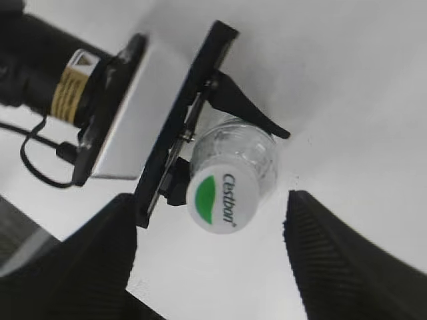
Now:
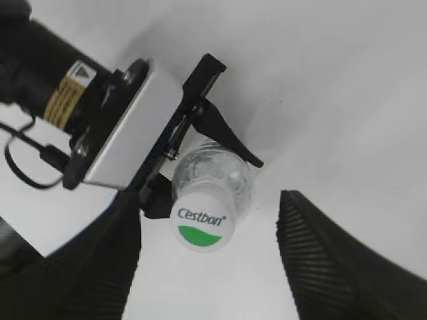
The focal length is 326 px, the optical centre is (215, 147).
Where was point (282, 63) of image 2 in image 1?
[302, 19]
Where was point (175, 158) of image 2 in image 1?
[192, 139]
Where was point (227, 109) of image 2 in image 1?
[246, 80]
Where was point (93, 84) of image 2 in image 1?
[96, 71]
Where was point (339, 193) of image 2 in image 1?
[378, 158]
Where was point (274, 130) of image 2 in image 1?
[299, 97]
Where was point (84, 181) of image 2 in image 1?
[92, 176]
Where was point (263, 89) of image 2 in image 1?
[283, 53]
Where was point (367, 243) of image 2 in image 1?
[414, 209]
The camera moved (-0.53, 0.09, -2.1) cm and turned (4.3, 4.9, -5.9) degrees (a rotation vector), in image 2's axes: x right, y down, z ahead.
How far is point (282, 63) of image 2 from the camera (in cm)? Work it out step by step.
Match in image 1: (302, 19)
Lens distortion: small
Corrected for the turn = (302, 19) rotated by (-4.3, -4.9, 5.9) degrees = (282, 56)
Parallax in y = 56 - 63 = -7 px, too small to triangulate
Depth by eye ≈ 31.7 cm
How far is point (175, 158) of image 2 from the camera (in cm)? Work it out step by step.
Match in image 1: (192, 139)
Lens distortion: small
Corrected for the turn = (192, 139) rotated by (-4.3, -4.9, 5.9) degrees = (163, 160)
Parallax in x = 163 - 175 = -12 px
Pixels from centre = 163 - 215 = -52 px
Depth = (focal length · move right - pixels from centre · move ahead) / parallax = (326 · (-0.53) - (-52) · (-2.1)) / (-12) = (-172.78 - 109.2) / (-12) = -281.98 / (-12) = 23.5 cm
